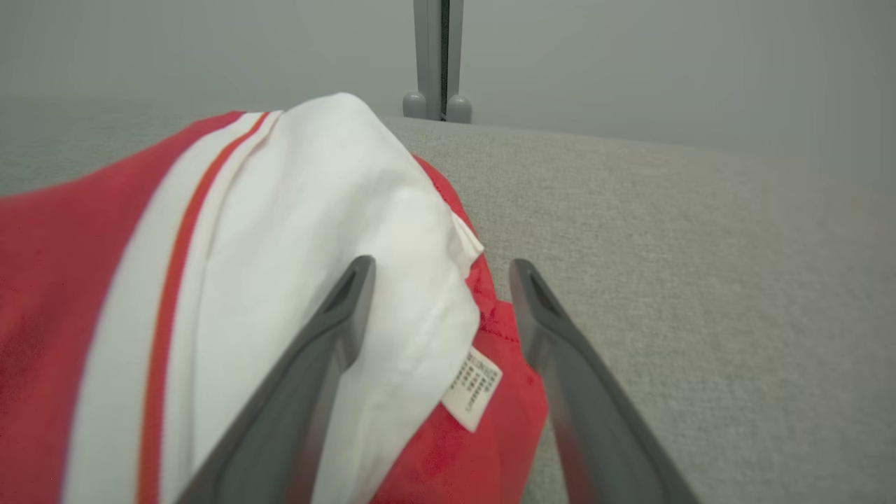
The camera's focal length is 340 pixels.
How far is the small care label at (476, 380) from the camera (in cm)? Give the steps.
Actual size ≈ 2.4 cm
Edge pixels: (455, 419), (489, 359)
Size in the image = √((489 − 455)² + (419 − 359)²) = 69 px
Depth = focal length × actual size ÷ size in the image = 340 × 2.4 ÷ 69 = 11.8 cm
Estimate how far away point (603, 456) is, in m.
0.055
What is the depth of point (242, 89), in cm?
56.4
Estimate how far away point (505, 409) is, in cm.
11.3
